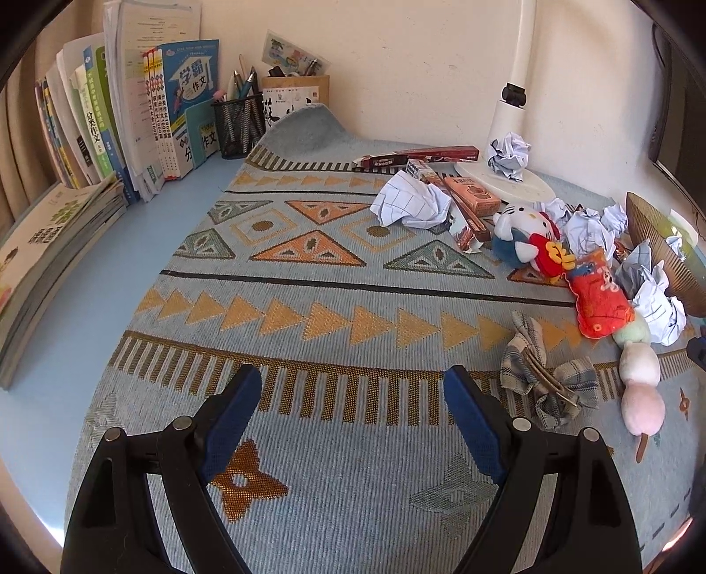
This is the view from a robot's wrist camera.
The photo places the checked bow at <542, 375> at a depth of 118 mm.
The patterned mat at <273, 282> has a depth from the camera of 179 mm.
The distance from the camera to the surface at <292, 205> is 247 mm.
Seen from the camera, the pen holder at <235, 123> lies at a depth of 320 mm.
Seen from the camera, the Hello Kitty plush at <525, 234> lies at a depth of 181 mm.
In this photo, of the surface at <177, 304> and the surface at <479, 142>, the more distant one is the surface at <479, 142>.
